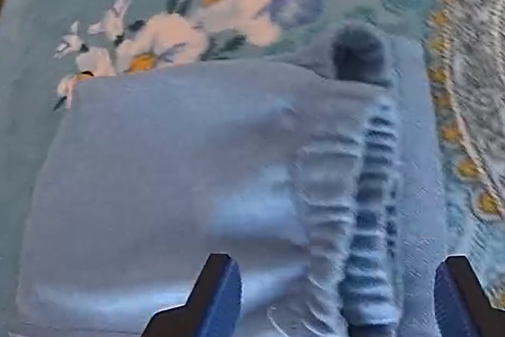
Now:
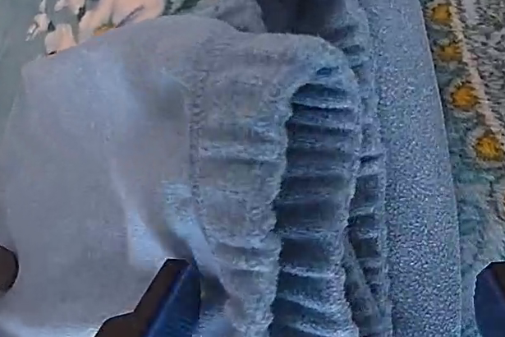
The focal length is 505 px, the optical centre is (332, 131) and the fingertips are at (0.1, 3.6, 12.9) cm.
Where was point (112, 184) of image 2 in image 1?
[195, 180]
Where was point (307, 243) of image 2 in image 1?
[368, 213]
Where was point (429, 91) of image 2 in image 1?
[431, 128]
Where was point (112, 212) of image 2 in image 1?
[194, 202]
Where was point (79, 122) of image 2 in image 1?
[158, 135]
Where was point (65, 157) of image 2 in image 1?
[138, 162]
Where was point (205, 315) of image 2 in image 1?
[279, 270]
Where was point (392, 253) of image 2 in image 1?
[404, 233]
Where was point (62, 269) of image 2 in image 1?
[123, 250]
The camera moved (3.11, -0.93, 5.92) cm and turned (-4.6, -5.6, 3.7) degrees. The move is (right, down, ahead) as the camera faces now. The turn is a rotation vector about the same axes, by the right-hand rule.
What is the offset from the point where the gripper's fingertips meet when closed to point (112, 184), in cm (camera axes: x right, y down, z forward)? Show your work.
Same point in image 1: (195, 180)
Lens distortion: too large to triangulate
Depth ≈ 14.0 cm
Right of the camera ≈ -6.6 cm
Down from the camera ≈ 1.6 cm
Offset = (right, down, depth) - fingertips = (-6.6, 1.6, 14.0) - (0.1, 3.6, 12.9) = (-6.7, -2.0, 1.1) cm
Between the fingers? no
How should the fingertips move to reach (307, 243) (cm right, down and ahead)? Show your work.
Same point in image 1: (368, 213)
Lens distortion: small
Without the rotation = (368, 213) rotated by (4.6, 5.6, -3.7) degrees = (421, 168)
Disparity in x = 421 - 307 = 114 px
Pixels from centre = 421 - 332 = 89 px
Depth = (focal length × move right - pixels from centre × move ahead) / disparity = (505 × 3.11 - 89 × 5.92) / 114 = (1570.55 - 526.88) / 114 = 1043.67 / 114 = 9.2 cm
Right of the camera = (x - centre x) × depth / focal length = (307 - 332) × 9.2 / 505 = -0.5 cm
Down from the camera = (y - centre y) × depth / focal length = (243 - 131) × 9.2 / 505 = 2.0 cm
Offset = (right, down, depth) - fingertips = (-0.5, 2.0, 9.2) - (0.1, 3.6, 12.9) = (-0.6, -1.6, -3.7) cm
Between the fingers? no
